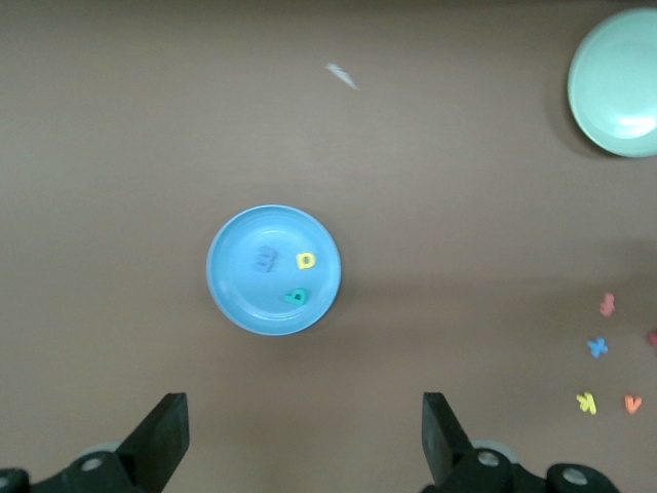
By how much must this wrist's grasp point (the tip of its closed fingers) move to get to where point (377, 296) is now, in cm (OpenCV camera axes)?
(8.1, 0.8, 45.7)

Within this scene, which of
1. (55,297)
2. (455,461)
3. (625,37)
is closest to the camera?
(455,461)

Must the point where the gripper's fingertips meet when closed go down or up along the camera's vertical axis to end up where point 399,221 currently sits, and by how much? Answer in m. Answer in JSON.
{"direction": "up", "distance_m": 0.108}

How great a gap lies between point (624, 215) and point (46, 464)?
3.307 feet

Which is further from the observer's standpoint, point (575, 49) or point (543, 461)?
point (543, 461)

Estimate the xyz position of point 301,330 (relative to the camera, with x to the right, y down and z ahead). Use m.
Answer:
(-0.048, 0.124, 0.624)

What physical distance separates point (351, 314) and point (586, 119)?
0.45 m

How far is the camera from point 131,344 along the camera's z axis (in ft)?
2.07

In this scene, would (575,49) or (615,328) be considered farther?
(615,328)

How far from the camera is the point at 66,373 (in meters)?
0.64

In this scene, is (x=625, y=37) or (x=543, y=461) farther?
(x=543, y=461)

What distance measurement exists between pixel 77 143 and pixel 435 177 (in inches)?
21.45

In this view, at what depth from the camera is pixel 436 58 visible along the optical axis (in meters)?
0.58

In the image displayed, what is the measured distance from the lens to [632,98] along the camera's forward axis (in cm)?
57.2

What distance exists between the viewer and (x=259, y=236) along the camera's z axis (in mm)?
607

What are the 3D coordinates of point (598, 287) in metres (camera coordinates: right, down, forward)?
(0.419, 0.056, 0.619)

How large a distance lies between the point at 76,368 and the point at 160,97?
0.45 meters

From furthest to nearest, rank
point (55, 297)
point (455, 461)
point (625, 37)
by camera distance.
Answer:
point (55, 297) > point (625, 37) > point (455, 461)

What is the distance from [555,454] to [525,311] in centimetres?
24.9

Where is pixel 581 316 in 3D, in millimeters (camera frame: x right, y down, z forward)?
(395, 104, 624)

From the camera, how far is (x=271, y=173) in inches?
23.68

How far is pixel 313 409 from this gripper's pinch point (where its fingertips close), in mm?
514

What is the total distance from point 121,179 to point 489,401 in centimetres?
67.5

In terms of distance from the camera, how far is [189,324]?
2.057ft

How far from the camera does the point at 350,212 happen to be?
1.993 feet

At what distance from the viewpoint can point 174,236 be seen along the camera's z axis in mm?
612

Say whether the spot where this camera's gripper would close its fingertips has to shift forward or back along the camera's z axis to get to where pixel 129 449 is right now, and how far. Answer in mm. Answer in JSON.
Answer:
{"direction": "back", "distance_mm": 50}
